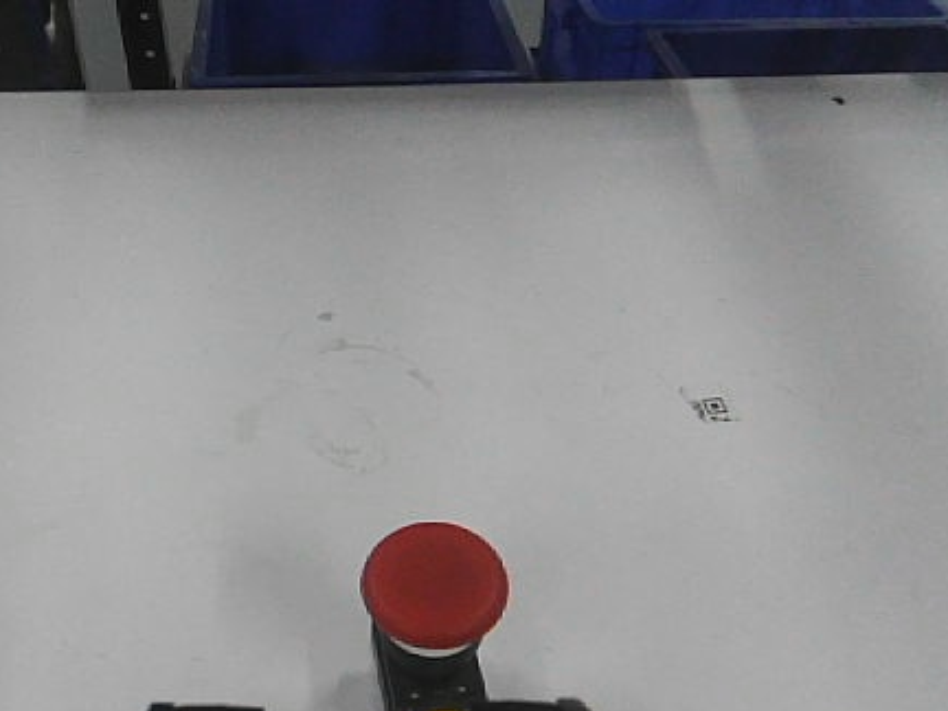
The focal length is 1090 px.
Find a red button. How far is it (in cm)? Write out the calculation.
Pixel: (433, 580)
Edge pixels: (363, 585), (508, 585)
Apparent size = 508 - 363 = 145 px
Physical size ~ 3.8 cm
Depth = focal length * physical size / apparent size = 1090 * 3.8 / 145 = 28.6 cm
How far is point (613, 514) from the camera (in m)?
0.392
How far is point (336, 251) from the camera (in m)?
0.476
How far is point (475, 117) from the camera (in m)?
0.544
